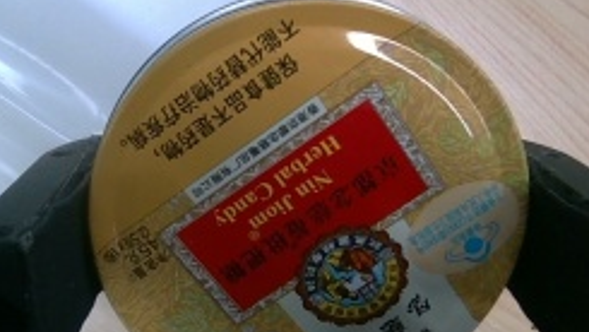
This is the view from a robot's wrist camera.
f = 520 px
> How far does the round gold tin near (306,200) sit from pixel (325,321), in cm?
2.1 centimeters
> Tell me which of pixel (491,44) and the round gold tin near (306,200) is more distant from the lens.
pixel (491,44)
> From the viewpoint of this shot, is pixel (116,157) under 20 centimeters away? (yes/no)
yes
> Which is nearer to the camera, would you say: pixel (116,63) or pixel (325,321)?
pixel (325,321)
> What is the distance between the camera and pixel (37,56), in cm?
22.9 centimeters
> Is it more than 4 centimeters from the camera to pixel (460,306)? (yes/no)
yes
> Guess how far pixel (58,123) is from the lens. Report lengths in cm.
23.8 centimeters
